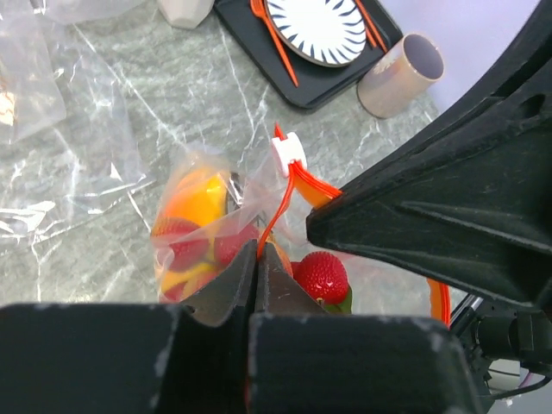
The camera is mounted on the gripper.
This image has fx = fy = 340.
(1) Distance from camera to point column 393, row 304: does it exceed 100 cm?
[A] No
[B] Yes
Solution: A
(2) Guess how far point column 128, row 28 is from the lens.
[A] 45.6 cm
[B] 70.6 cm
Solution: A
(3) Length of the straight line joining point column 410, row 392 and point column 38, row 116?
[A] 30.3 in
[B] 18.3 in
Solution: B
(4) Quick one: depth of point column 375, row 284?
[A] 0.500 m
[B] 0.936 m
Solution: A
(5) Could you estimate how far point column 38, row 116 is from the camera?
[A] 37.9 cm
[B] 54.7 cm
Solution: A
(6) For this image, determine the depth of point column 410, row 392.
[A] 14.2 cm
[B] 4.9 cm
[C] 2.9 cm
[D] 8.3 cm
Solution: C
